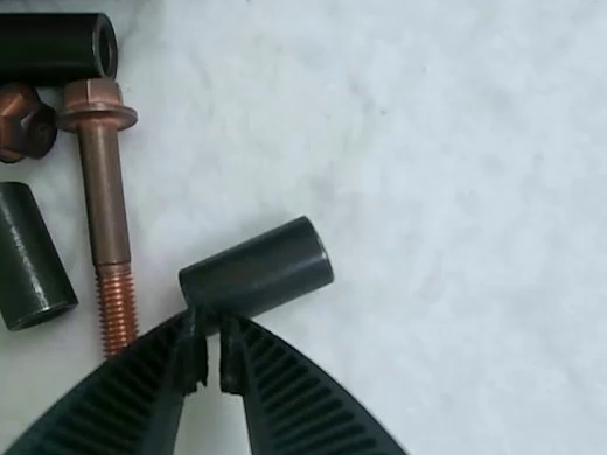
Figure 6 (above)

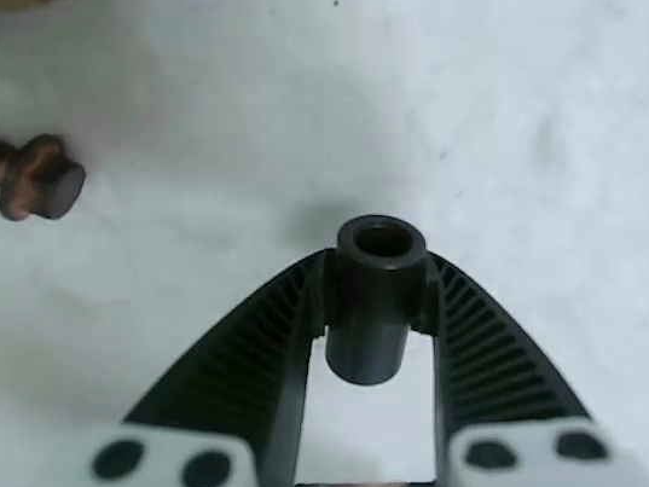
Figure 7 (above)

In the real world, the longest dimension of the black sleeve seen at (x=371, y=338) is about 41 millimetres.
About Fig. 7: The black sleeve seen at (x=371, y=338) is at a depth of 121 millimetres.
